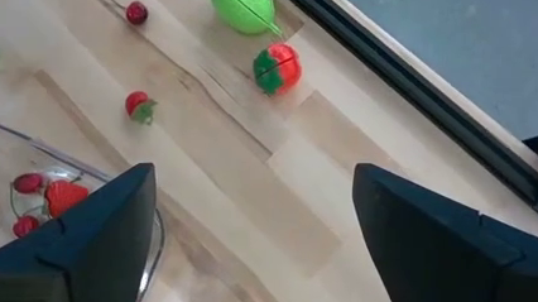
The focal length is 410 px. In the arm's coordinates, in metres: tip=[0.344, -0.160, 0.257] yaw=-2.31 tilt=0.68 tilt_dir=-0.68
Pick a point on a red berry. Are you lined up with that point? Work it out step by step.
Red berry: pixel (28, 182)
Spot straight below the gripper: (253, 227)
Gap right in the picture ≈ -0.197 m
Gap up in the picture ≈ 0.036 m
Picture right, in the arm's axes = (cos(yaw), sin(yaw)) = (cos(-2.31), sin(-2.31)) = (-0.674, -0.739)
Picture up, in the arm's axes = (-sin(yaw), cos(yaw)) = (0.739, -0.674)
Move = gap right × picture right + gap up × picture up = -0.197 × (-0.674, -0.739) + 0.036 × (0.739, -0.674) = (0.159, 0.121) m
Target = tip + move = (0.344, -0.160) + (0.159, 0.121) = (0.503, -0.039) m
Length of the move = √(0.159² + 0.121²) = 0.200 m
Lined up (within 0.02 m)? 0.200 ≥ 0.02, so no
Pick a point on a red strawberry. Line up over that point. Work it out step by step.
Red strawberry: pixel (65, 193)
Spot straight below the gripper: (253, 227)
Gap right in the picture ≈ -0.157 m
Gap up in the picture ≈ 0.025 m
Picture right, in the arm's axes = (cos(yaw), sin(yaw)) = (cos(-2.31), sin(-2.31)) = (-0.674, -0.739)
Picture up, in the arm's axes = (-sin(yaw), cos(yaw)) = (0.739, -0.674)
Move = gap right × picture right + gap up × picture up = -0.157 × (-0.674, -0.739) + 0.025 × (0.739, -0.674) = (0.124, 0.099) m
Target = tip + move = (0.344, -0.160) + (0.124, 0.099) = (0.468, -0.061) m
Length of the move = √(0.124² + 0.099²) = 0.159 m
Lined up already (within 0.02 m)? 0.159 ≥ 0.02, so no
